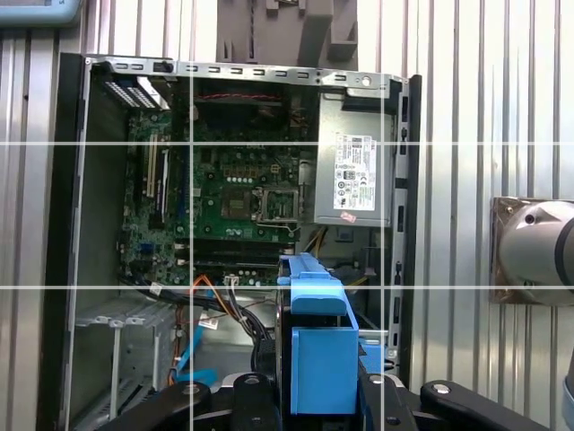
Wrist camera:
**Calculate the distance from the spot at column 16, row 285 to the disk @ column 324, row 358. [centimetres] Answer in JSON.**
{"result_cm": 56.8}

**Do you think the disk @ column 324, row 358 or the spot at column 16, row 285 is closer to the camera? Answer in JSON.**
{"result": "disk @ column 324, row 358"}

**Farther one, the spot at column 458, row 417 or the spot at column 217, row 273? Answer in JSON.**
{"result": "spot at column 217, row 273"}

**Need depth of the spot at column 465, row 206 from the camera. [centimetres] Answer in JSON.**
{"result_cm": 53.5}

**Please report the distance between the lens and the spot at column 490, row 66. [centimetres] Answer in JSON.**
{"result_cm": 54.2}

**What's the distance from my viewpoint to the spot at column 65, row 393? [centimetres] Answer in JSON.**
{"result_cm": 34.1}

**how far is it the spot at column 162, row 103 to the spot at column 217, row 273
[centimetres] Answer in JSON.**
{"result_cm": 24.2}

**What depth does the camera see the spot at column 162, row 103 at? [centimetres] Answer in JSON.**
{"result_cm": 48.0}

